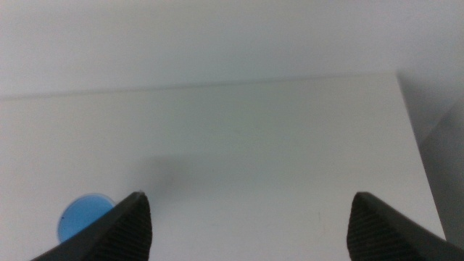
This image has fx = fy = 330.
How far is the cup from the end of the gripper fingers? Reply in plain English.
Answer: 340 millimeters, roughly.
